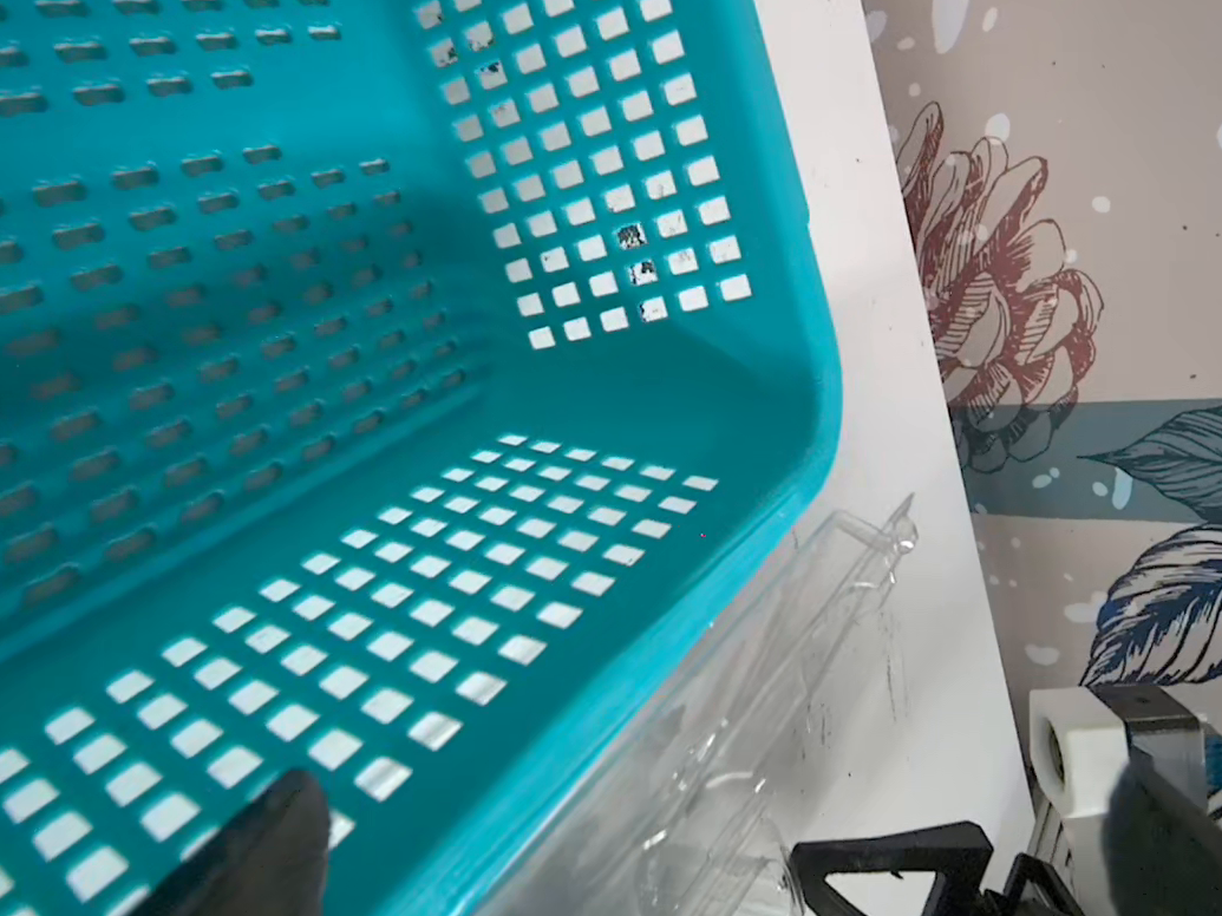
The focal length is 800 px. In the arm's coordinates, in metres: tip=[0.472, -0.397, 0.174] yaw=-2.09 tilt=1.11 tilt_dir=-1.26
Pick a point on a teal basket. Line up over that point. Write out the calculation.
Teal basket: pixel (215, 397)
Going straight down, the gripper lands at: (382, 732)
Gap right in the image ≈ -0.004 m
Gap up in the image ≈ 0.063 m
Image right, in the arm's axes = (cos(yaw), sin(yaw)) = (cos(-2.09), sin(-2.09)) = (-0.496, -0.868)
Image up, in the arm's axes = (-sin(yaw), cos(yaw)) = (0.868, -0.496)
Move = gap right × image right + gap up × image up = -0.004 × (-0.496, -0.868) + 0.063 × (0.868, -0.496) = (0.057, -0.028) m
Goal = tip + move = (0.472, -0.397) + (0.057, -0.028) = (0.529, -0.425) m
Length of the move = √(0.057² + (-0.028)²) = 0.064 m
Lined up before moving (within 0.02 m)? 0.064 ≥ 0.02, so no
